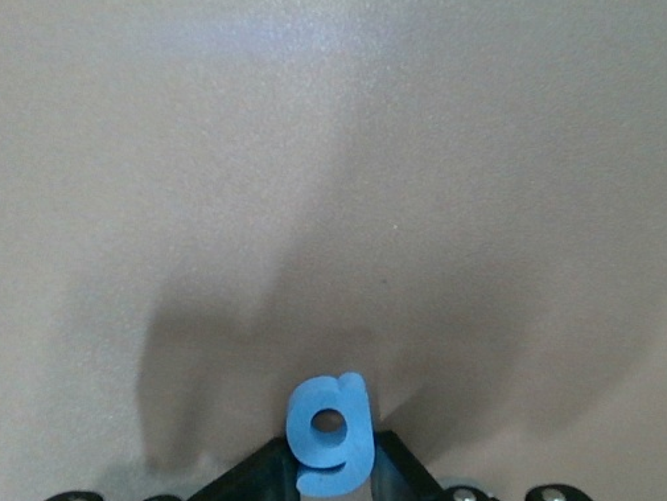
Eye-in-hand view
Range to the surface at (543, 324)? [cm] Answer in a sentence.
The depth is 14.4 cm.
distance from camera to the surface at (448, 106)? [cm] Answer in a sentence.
I'd say 13.4 cm.
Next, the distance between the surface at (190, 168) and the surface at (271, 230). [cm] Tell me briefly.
Roughly 2.6 cm in a straight line.
